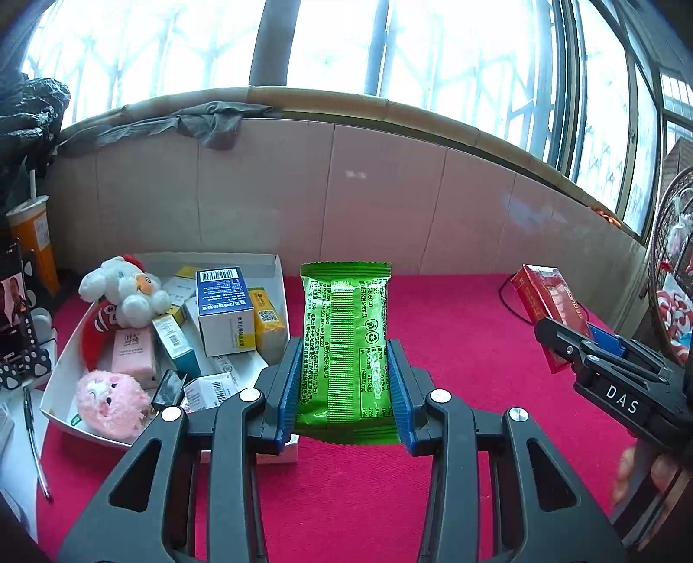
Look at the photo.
is the spot at (x=486, y=303) nearer to camera compared to the spot at (x=123, y=207) No.
hey which is further back, the spot at (x=166, y=324) or the spot at (x=523, y=378) The spot at (x=523, y=378).
From where this photo was taken, how far away is the spot at (x=184, y=293)? ~30.4 cm.
How much farther than the spot at (x=366, y=362) is the spot at (x=205, y=125) from the camera? ~17.8 cm.
What is the Euclidean distance between the spot at (x=205, y=125) and the spot at (x=366, y=362)? ~36.8 cm.
